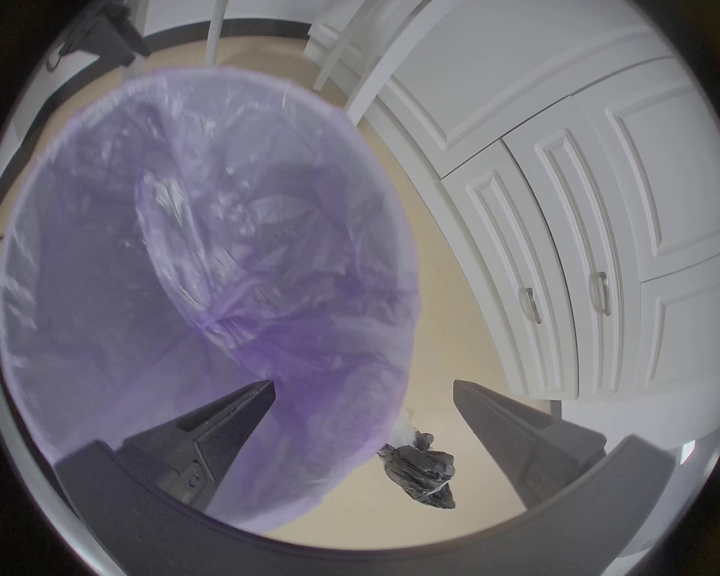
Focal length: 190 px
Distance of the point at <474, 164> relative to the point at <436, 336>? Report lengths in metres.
0.41 metres.

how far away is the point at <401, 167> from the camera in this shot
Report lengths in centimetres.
51 centimetres.

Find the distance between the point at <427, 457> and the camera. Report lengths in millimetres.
192 millimetres.

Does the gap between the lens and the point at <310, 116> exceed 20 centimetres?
Nope.

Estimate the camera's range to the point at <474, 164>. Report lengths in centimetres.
36 centimetres.

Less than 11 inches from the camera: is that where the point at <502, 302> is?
Nope.

